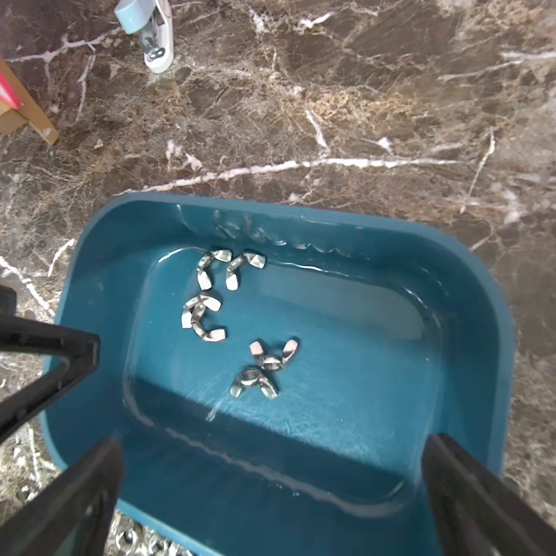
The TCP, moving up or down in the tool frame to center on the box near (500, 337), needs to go 12 mm up.
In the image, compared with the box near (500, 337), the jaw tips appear lower.
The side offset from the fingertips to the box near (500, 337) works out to 93 mm right.
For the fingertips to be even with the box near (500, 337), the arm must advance 41 mm.
